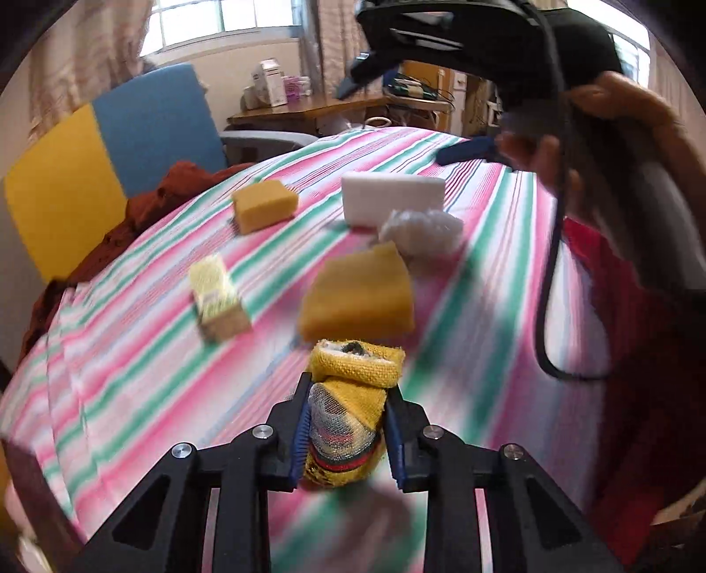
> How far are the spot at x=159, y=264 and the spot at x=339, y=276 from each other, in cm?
22.9 centimeters
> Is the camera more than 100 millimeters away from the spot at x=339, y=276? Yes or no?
yes
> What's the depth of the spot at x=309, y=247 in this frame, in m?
0.255 meters
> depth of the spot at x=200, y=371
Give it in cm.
17.3 centimeters
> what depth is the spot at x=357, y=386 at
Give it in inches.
4.1 inches
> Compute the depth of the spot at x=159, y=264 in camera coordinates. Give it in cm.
25.8 centimeters
